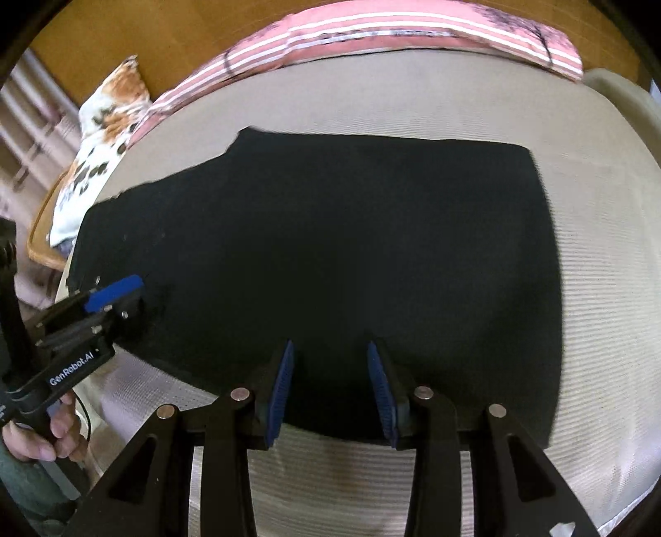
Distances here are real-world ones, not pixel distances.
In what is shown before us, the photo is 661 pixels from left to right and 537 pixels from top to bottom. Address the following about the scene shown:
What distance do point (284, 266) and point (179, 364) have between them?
10.8 centimetres

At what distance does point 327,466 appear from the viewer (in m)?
0.111

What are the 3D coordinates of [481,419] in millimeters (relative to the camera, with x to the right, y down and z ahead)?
(51, 46, 64)

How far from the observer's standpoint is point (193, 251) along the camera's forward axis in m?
0.184

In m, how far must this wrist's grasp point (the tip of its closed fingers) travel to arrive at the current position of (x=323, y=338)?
0.008

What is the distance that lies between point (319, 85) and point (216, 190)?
0.213 meters

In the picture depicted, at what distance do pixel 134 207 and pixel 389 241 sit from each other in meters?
0.273

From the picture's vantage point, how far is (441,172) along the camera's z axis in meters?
0.145

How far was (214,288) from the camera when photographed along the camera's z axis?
165mm

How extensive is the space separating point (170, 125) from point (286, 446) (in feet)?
1.970

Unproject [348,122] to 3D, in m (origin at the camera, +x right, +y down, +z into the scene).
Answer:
(0.019, -0.156, 0.216)

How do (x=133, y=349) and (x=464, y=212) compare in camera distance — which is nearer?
(x=464, y=212)

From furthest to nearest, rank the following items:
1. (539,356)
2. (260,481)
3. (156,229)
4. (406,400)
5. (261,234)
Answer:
(156,229), (261,234), (260,481), (539,356), (406,400)

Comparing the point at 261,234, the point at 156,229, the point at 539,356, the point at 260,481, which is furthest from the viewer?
the point at 156,229

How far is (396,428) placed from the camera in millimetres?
67

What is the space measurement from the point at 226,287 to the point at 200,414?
0.104 m

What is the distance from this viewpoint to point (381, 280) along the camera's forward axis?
13.4 centimetres

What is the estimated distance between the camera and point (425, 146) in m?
0.156

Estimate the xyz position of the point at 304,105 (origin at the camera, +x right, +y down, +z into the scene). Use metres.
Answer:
(-0.029, -0.208, 0.252)

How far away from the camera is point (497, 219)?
12.5 centimetres

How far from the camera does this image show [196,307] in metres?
0.166

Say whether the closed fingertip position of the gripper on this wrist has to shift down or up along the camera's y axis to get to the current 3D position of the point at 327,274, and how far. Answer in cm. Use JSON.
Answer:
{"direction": "up", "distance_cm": 4.0}

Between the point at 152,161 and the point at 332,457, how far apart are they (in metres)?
0.496

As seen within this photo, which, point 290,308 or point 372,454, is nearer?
point 372,454

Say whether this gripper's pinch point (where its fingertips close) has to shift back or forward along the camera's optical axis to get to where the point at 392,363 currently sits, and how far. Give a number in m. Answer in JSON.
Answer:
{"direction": "back", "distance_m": 0.034}

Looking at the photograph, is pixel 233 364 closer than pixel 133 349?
Yes

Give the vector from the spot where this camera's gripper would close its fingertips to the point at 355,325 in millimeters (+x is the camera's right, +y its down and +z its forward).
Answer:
(13, -13, 1)
